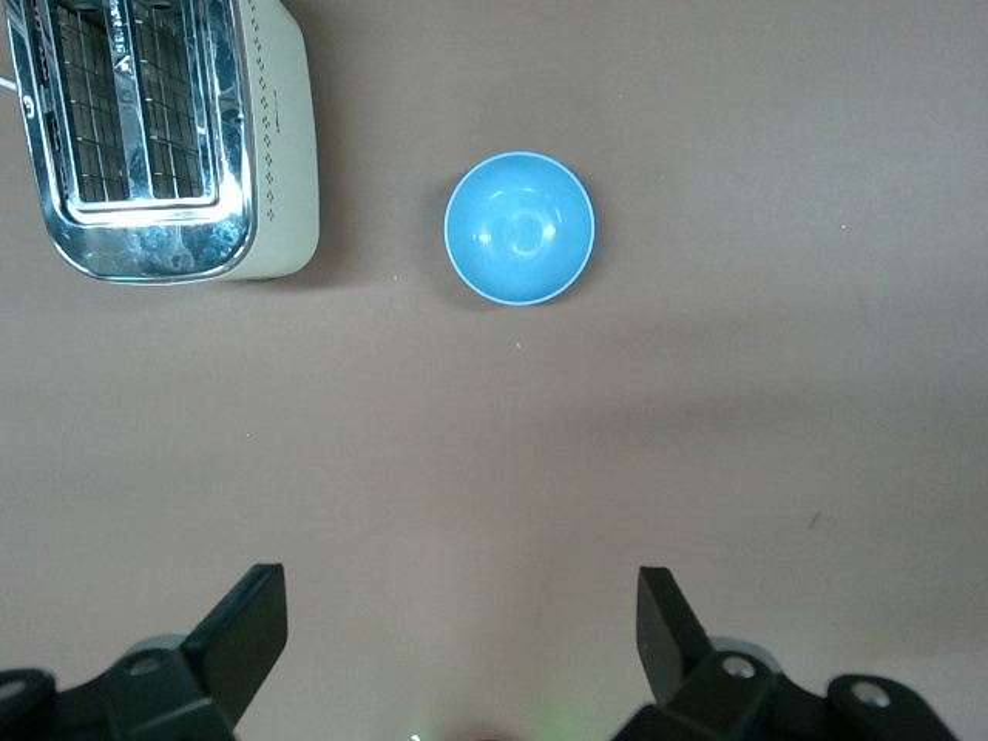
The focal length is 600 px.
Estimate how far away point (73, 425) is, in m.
0.622
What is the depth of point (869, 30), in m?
0.554
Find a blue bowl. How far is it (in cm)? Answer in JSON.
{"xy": [519, 212], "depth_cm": 56.9}
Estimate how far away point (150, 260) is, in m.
0.420
